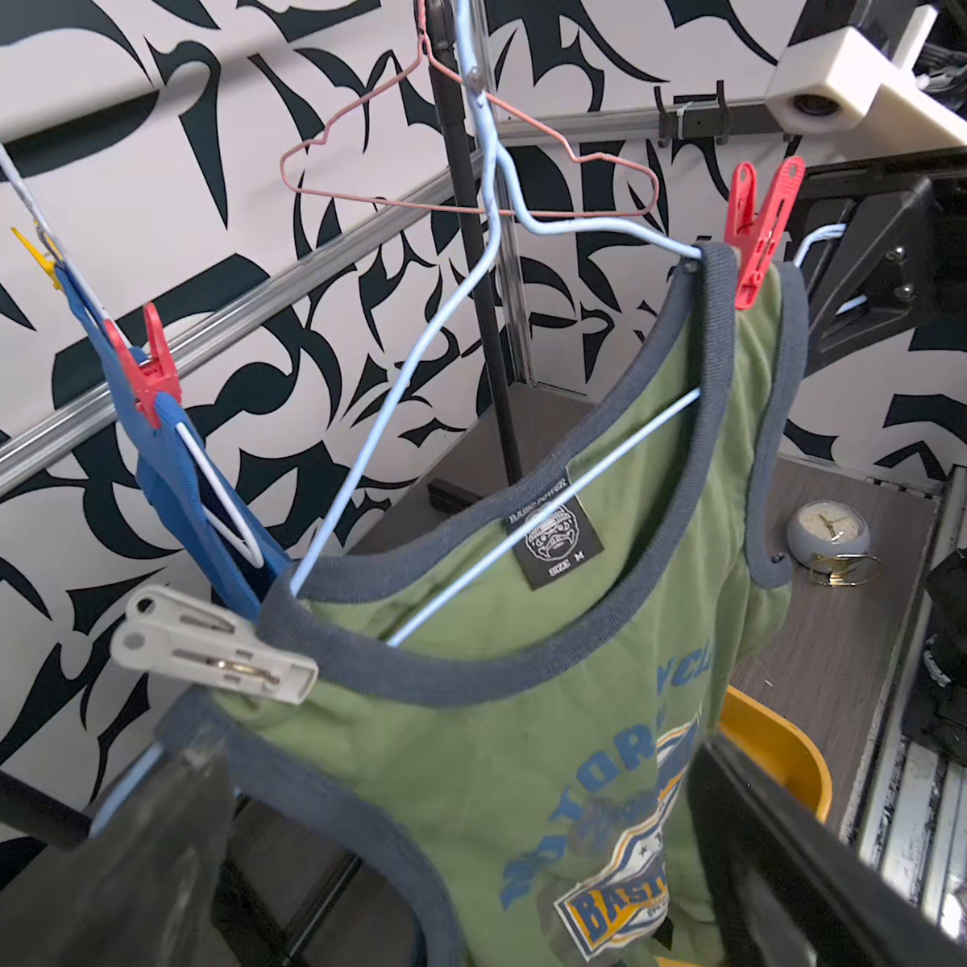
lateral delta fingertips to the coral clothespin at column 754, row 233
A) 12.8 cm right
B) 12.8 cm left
A
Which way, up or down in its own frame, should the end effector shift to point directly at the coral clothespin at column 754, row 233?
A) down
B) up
B
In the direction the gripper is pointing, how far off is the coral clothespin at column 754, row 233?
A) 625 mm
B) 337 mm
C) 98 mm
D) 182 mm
D
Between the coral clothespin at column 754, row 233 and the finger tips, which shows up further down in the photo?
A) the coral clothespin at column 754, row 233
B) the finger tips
B
